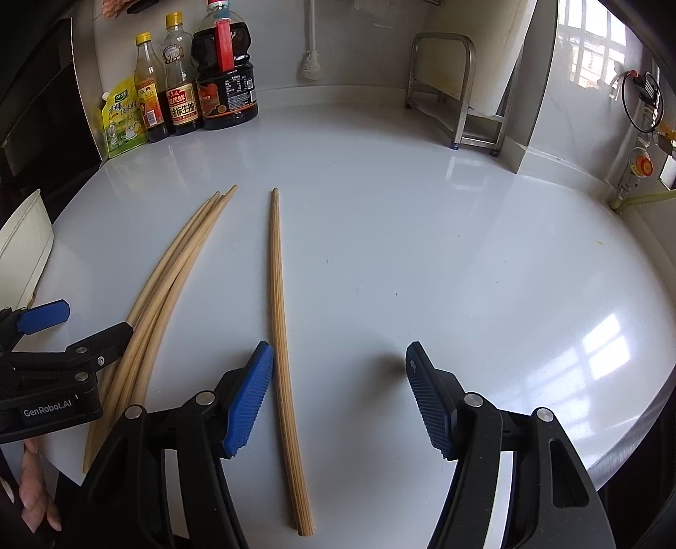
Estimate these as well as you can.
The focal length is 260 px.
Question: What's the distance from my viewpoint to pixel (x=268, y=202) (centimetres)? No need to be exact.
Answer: 20 centimetres.

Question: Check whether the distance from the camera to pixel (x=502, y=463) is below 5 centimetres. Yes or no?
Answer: No.

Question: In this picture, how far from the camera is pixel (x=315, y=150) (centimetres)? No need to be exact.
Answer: 26 centimetres.

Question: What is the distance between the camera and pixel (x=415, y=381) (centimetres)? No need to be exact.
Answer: 10 centimetres.

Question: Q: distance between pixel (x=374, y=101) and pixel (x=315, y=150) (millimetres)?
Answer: 268 millimetres.

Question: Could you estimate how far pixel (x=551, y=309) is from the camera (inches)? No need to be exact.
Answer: 6 inches.

